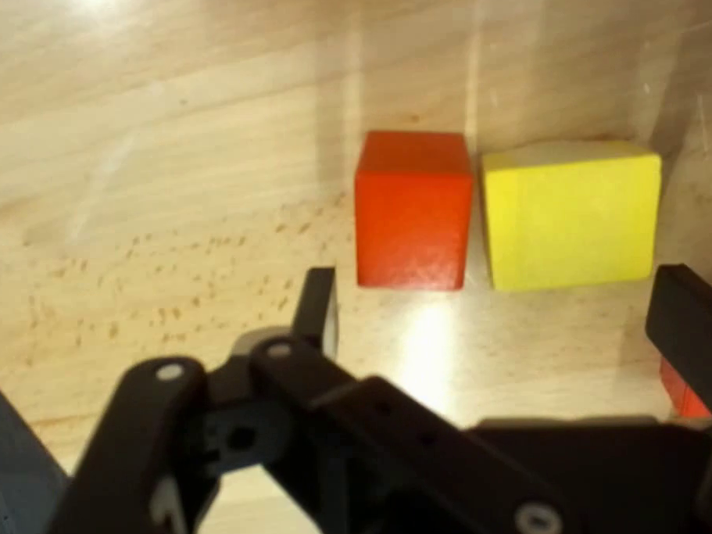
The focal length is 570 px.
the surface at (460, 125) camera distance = 6.1 inches
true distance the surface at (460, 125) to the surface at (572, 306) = 2.8 inches
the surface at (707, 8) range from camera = 5.3 inches
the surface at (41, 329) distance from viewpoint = 8.2 inches
